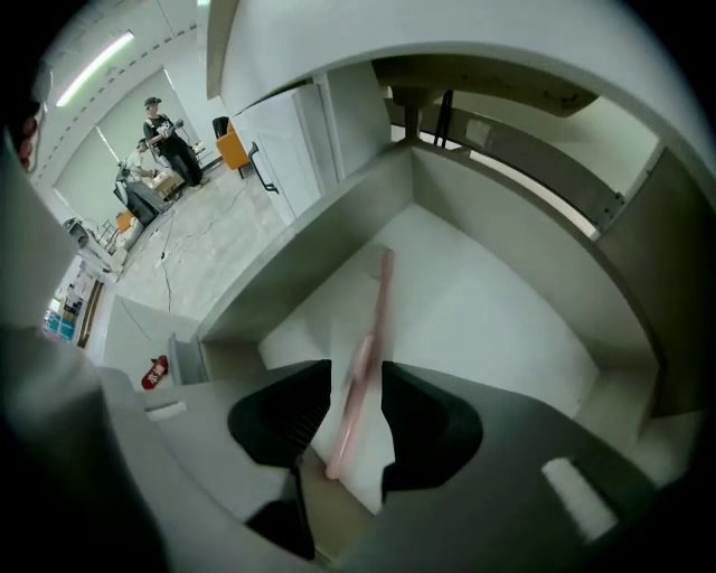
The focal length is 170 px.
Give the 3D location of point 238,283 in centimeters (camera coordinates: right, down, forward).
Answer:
(-7.5, 0.2, 9.4)

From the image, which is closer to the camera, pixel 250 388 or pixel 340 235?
pixel 250 388

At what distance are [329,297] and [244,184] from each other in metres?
2.017

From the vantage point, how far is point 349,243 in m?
0.128

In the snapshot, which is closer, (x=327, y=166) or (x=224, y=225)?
(x=327, y=166)

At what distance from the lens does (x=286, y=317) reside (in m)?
0.132

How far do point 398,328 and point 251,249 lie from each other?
3.606ft

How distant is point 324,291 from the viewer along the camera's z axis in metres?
0.133

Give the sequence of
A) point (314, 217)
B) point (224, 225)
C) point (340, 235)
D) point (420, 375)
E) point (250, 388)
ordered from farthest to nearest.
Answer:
point (224, 225), point (340, 235), point (314, 217), point (420, 375), point (250, 388)

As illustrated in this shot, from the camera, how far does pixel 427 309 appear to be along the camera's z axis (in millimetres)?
114

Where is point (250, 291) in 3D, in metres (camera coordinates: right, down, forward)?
(-0.069, 0.007, 0.097)

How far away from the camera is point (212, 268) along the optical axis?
36.45 inches

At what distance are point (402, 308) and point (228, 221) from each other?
1607 millimetres

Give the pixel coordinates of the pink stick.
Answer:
[377,321]

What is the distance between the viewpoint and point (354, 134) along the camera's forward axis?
95 millimetres

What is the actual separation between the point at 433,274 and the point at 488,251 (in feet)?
0.177

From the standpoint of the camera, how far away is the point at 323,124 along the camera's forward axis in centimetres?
8.3

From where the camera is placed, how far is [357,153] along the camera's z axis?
0.107m
